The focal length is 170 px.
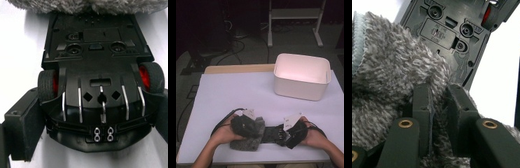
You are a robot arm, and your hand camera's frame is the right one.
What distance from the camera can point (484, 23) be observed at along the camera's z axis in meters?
0.153

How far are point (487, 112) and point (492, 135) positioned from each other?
102 mm

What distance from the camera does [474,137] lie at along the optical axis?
7.0 cm

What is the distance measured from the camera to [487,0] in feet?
0.509

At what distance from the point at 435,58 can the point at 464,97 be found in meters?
0.034

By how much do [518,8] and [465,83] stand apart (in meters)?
0.150

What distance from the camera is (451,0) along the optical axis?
142 mm

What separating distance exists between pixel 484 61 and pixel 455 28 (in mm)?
54

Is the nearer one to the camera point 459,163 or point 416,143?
point 416,143

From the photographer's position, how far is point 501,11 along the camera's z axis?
0.146m

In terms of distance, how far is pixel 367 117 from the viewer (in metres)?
0.092

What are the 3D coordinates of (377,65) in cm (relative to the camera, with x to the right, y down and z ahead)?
(-3.1, -1.0, 8.8)

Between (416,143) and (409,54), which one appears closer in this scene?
(416,143)

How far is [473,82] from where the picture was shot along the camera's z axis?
0.165m

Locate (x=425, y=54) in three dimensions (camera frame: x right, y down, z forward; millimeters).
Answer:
(-7, -18, 103)

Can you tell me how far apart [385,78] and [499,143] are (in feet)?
0.206

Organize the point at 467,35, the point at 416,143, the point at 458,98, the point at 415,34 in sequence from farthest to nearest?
the point at 467,35
the point at 415,34
the point at 458,98
the point at 416,143

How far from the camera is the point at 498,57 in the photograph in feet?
0.610

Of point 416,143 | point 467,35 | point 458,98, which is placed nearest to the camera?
point 416,143

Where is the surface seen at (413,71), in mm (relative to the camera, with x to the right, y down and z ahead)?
(-14, -7, 98)

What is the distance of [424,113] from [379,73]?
0.115 ft

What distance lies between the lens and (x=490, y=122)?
0.071 m

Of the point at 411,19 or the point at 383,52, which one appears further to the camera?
the point at 411,19
